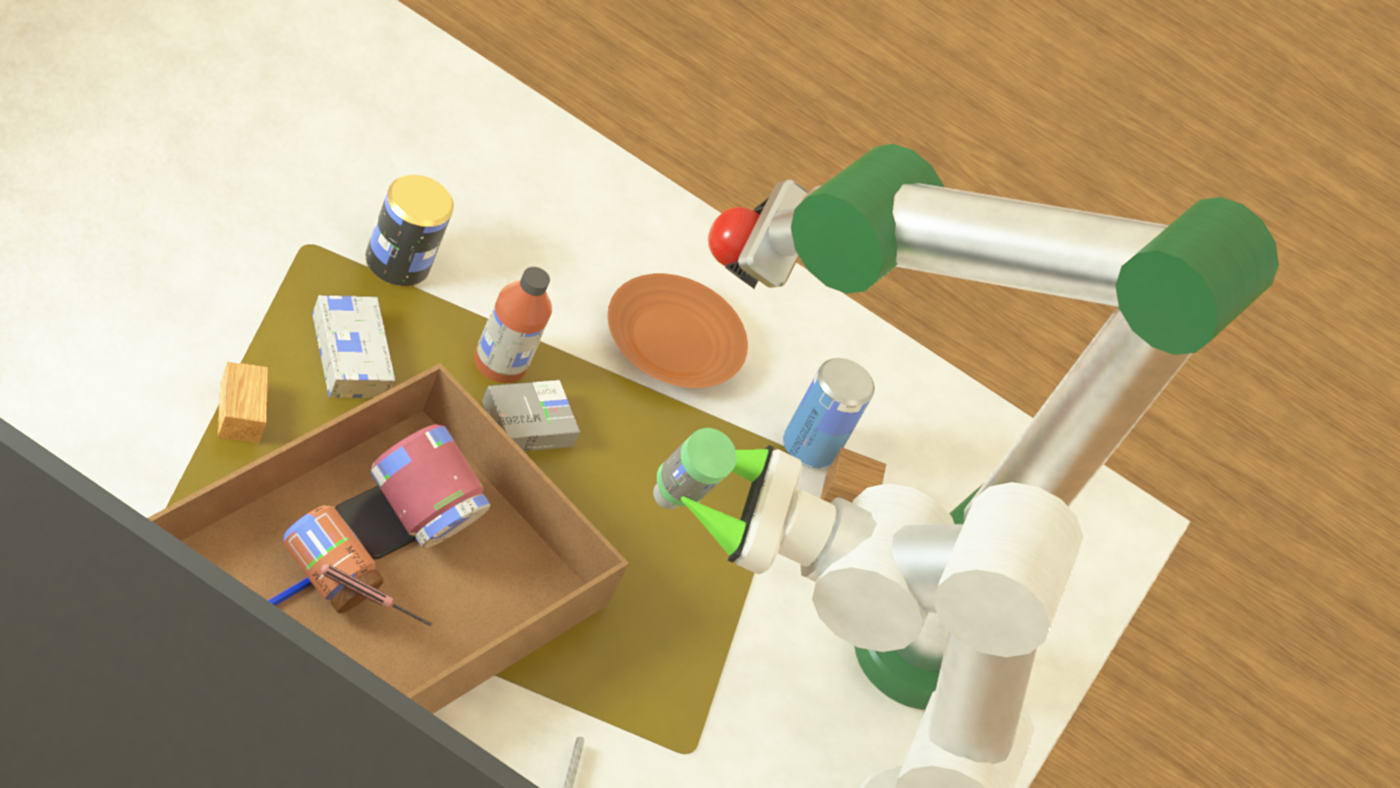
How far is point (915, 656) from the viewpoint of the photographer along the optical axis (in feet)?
10.819

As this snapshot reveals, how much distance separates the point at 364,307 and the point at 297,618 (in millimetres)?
402

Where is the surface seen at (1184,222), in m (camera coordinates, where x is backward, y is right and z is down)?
(-2.862, 0.440, -0.156)

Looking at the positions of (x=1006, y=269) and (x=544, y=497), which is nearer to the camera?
(x=1006, y=269)

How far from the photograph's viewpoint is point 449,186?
11.742ft

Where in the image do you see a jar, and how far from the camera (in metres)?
(430,485), 3.171 metres

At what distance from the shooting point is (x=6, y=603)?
278.3cm

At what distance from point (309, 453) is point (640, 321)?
1.577 ft

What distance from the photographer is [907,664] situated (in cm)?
330.6

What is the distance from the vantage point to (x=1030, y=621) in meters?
2.845

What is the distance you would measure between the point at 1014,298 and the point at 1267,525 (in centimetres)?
52.1

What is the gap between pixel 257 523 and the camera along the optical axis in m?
3.191

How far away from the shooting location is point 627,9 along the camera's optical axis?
16.420 feet

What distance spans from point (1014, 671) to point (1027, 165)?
2238 mm

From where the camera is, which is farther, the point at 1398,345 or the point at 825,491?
the point at 1398,345

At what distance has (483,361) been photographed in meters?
3.406

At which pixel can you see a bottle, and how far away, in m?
(515, 327), 3.349 m

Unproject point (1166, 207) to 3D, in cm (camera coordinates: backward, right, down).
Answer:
(-512.0, 75.7, -30.3)

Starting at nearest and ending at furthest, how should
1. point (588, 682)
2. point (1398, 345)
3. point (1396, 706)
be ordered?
1. point (588, 682)
2. point (1396, 706)
3. point (1398, 345)
